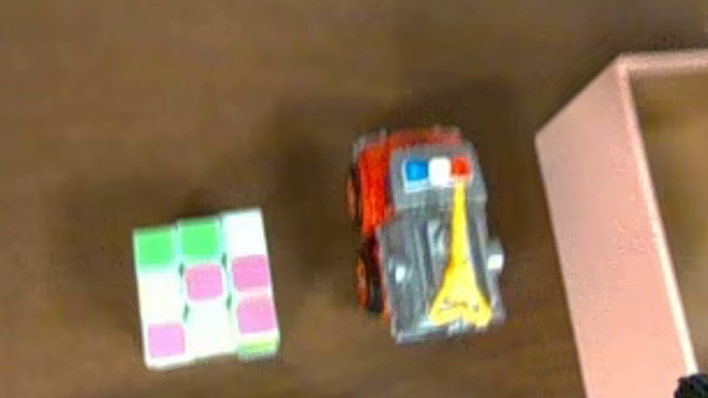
how wide the colourful puzzle cube at (209,315) is?
About 0.054 metres
How far from the orange-red toy vehicle at (431,260) is the colourful puzzle cube at (209,315)?
About 0.097 metres
What's the range from the camera to the orange-red toy vehicle at (431,260)?
About 0.318 metres
